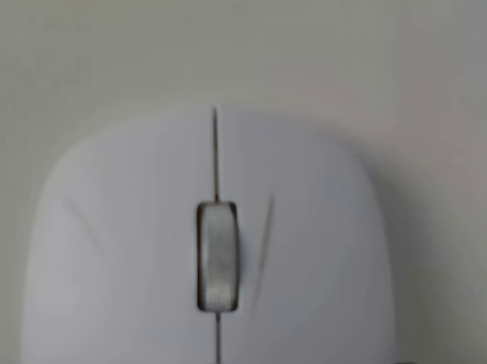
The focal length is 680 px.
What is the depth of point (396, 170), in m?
0.132
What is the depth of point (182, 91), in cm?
12.4
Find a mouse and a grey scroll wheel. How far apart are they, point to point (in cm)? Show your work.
Mouse: at (207, 317), depth ≈ 10.0 cm
Grey scroll wheel: at (217, 216), depth ≈ 10.3 cm
Offset in the image plane ≈ 1.5 cm
Depth offset = 10.3 - 10.0 = 0.3 cm
Distance = √(offset in the image plane² + depth offset²) = √(1.5² + 0.3²) = 1.5 cm
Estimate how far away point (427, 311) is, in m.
0.142
